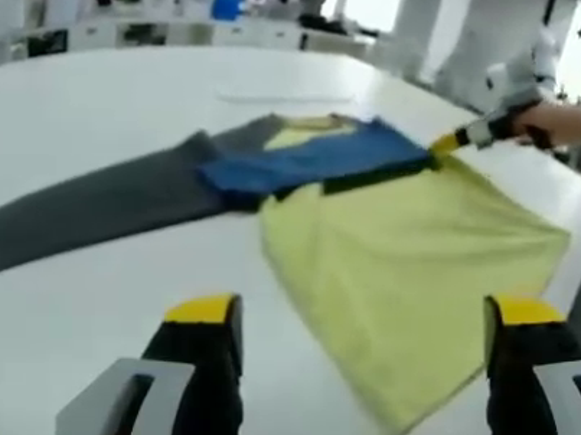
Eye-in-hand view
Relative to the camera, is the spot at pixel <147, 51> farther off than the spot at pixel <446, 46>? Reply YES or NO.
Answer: NO
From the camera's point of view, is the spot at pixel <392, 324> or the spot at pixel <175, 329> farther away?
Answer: spot at pixel <392, 324>
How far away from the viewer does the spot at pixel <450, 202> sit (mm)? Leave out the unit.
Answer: 345
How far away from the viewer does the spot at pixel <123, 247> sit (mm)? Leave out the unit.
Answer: 230
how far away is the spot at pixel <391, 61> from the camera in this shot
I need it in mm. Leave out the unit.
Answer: 2509
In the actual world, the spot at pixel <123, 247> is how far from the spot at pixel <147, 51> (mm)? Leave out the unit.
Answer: 868
